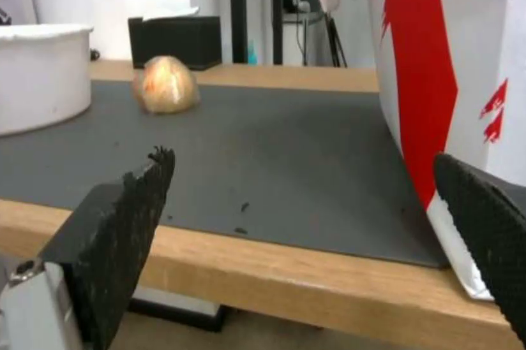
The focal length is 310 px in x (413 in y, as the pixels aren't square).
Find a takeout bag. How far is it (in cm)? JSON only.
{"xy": [482, 58], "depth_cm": 15.9}
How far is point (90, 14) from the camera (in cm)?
94.0
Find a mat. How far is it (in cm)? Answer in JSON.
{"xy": [278, 147], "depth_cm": 37.1}
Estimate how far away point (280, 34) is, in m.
1.517
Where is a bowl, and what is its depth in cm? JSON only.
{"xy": [29, 77], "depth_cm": 38.0}
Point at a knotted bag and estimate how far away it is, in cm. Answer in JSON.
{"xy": [165, 84], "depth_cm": 44.6}
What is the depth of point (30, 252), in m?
0.261
